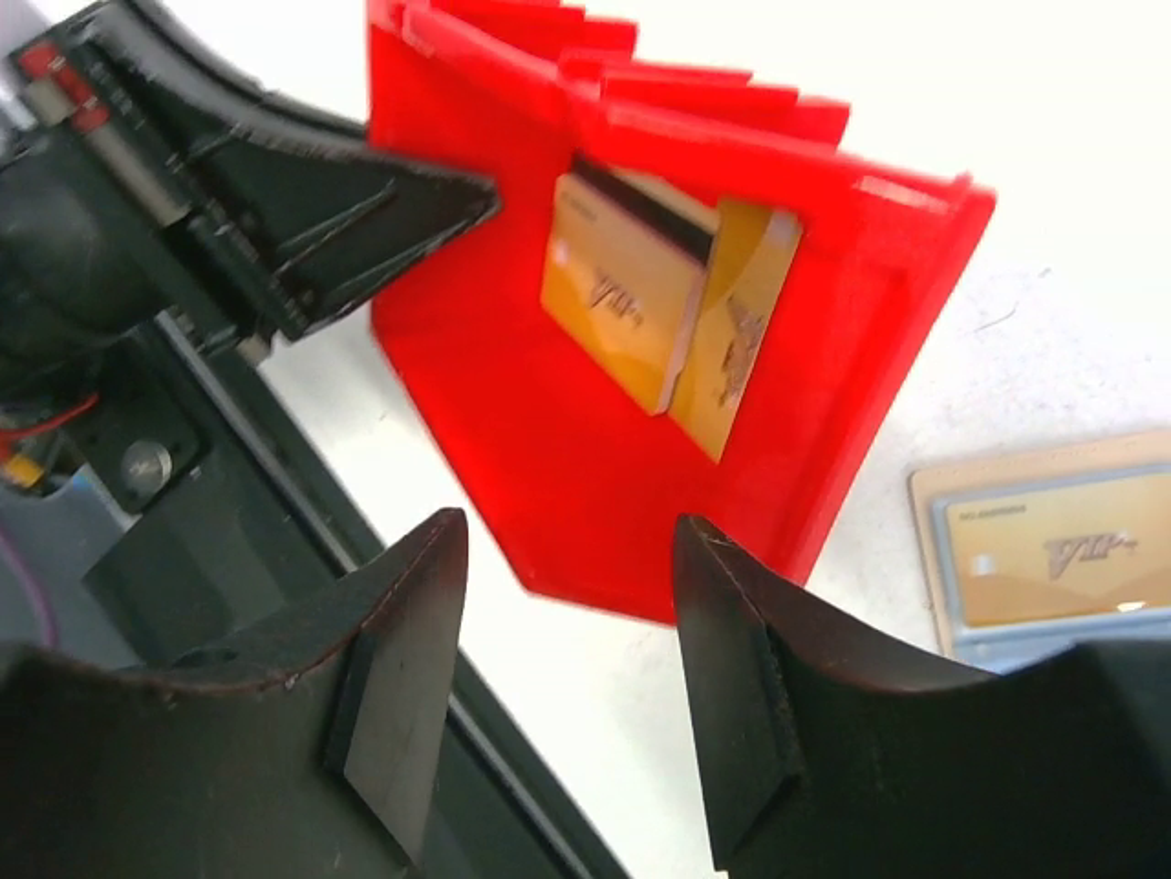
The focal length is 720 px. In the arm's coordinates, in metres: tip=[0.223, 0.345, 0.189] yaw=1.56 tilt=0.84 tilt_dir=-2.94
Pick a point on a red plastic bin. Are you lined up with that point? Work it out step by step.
Red plastic bin: at (579, 480)
Going straight down, the gripper lands at: (619, 492)
Gap right in the image: about -0.013 m
Gap up in the image: about 0.003 m
Image right, in the arm's axes = (cos(yaw), sin(yaw)) = (cos(1.56), sin(1.56)) = (0.011, 1.000)
Image up, in the arm's axes = (-sin(yaw), cos(yaw)) = (-1.000, 0.011)
Move = gap right * image right + gap up * image up = -0.013 * (0.011, 1.000) + 0.003 * (-1.000, 0.011) = (-0.003, -0.013) m
Target = tip + move = (0.223, 0.345) + (-0.003, -0.013) = (0.220, 0.332) m
Distance to move = sqrt((-0.003)^2 + (-0.013)^2) = 0.013 m
Lined up (within 0.02 m)? 0.013 < 0.02, so yes
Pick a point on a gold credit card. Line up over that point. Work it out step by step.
Gold credit card: at (1067, 548)
Going straight down, the gripper lands at: (619, 492)
Gap right in the image: about 0.166 m
Gap up in the image: about -0.034 m
Image right, in the arm's axes = (cos(yaw), sin(yaw)) = (cos(1.56), sin(1.56)) = (0.011, 1.000)
Image up, in the arm's axes = (-sin(yaw), cos(yaw)) = (-1.000, 0.011)
Move = gap right * image right + gap up * image up = 0.166 * (0.011, 1.000) + (-0.034) * (-1.000, 0.011) = (0.036, 0.166) m
Target = tip + move = (0.223, 0.345) + (0.036, 0.166) = (0.259, 0.511) m
Distance to move = sqrt(0.036^2 + 0.166^2) = 0.170 m
Lined up before the move (within 0.02 m)? 0.170 >= 0.02, so no
